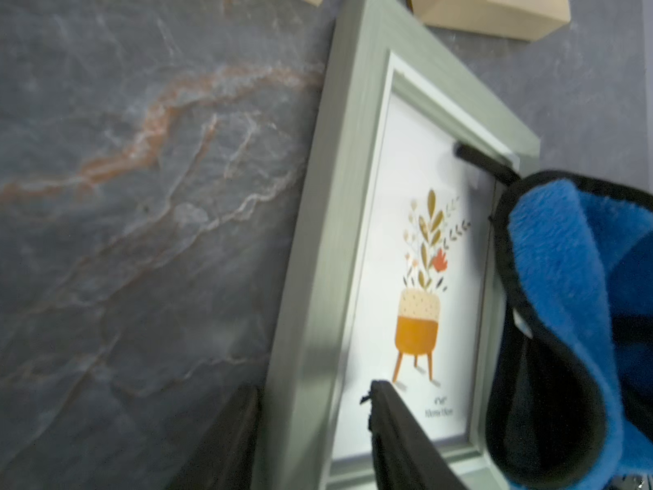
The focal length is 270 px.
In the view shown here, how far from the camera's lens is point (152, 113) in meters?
0.08

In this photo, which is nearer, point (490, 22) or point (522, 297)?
point (522, 297)

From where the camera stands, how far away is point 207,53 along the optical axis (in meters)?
0.09

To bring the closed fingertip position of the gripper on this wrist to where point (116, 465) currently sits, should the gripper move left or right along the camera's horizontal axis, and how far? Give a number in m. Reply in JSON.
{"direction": "left", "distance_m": 0.051}

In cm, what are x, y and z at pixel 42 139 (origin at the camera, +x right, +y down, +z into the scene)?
(-7.3, -2.5, 6.4)

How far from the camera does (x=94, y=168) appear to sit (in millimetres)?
70

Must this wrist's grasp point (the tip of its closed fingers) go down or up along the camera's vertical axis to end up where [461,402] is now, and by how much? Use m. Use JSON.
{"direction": "down", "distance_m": 0.023}

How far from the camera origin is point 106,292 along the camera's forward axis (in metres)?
0.07

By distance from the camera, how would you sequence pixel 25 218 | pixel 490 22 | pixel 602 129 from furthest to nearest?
pixel 602 129 → pixel 490 22 → pixel 25 218

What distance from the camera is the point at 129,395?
0.07 m

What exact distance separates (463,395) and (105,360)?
151mm

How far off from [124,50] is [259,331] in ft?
0.30

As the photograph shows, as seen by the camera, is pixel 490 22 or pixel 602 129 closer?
pixel 490 22

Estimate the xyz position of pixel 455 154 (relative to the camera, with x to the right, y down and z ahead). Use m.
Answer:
(0.062, -0.042, 0.139)

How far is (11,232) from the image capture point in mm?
61

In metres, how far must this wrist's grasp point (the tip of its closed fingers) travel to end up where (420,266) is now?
0.07

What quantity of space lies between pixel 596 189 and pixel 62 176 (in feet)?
0.72

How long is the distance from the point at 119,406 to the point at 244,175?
0.247 feet

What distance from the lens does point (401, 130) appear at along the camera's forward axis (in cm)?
11.9

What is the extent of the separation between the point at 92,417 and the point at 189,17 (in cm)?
11.4

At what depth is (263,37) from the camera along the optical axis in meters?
0.10

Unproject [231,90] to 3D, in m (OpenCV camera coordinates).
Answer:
(-0.033, -0.049, 0.090)

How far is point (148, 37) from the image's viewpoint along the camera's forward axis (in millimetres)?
77

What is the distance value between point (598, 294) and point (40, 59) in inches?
8.28

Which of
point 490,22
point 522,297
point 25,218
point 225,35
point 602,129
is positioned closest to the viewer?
point 25,218

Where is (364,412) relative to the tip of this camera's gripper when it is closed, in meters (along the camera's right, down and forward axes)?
(0.022, 0.012, 0.013)
